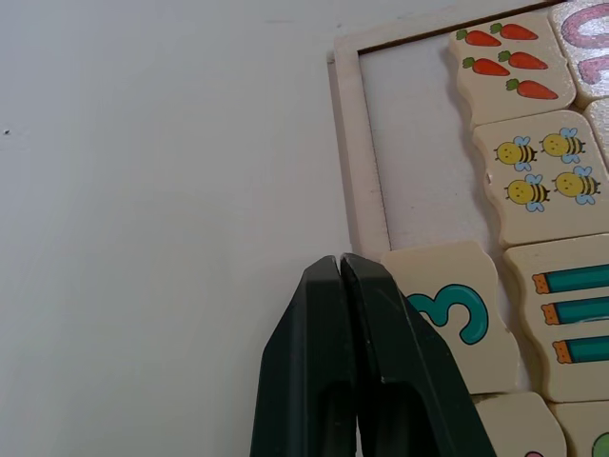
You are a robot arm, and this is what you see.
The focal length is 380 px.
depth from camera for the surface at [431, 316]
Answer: 94 mm
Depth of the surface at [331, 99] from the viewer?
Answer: 129 mm
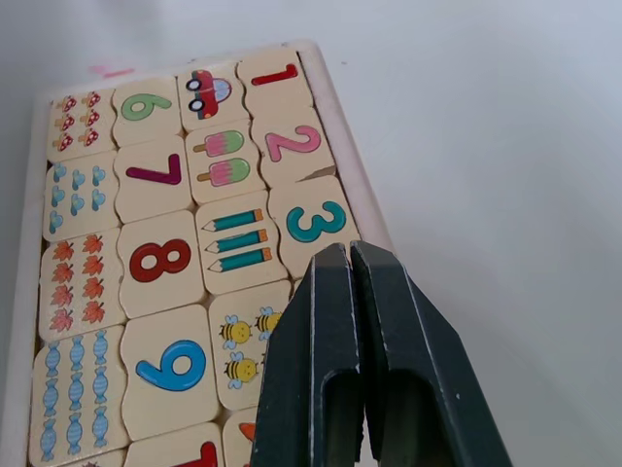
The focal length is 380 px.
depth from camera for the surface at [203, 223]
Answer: 137 mm
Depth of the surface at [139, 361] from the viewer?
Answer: 117 mm
